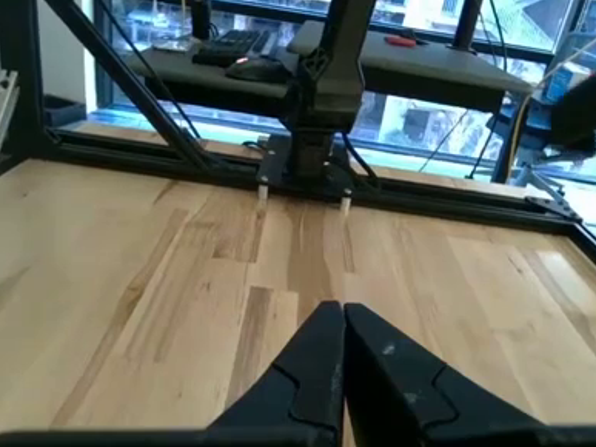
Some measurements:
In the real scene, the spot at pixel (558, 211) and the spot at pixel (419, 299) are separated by 35.1 centimeters, point to point.
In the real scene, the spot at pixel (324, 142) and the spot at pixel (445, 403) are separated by 58.4 centimeters, point to point.
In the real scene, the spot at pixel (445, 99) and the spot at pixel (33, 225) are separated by 80.6 centimeters, point to point.
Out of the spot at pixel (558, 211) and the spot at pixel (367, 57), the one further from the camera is the spot at pixel (367, 57).
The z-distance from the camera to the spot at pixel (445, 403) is 6.2 centimeters.
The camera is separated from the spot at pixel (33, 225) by 49.8 centimeters.
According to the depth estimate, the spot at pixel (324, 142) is 63.3 centimeters from the camera.
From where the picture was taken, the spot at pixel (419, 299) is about 47.8 centimeters away.
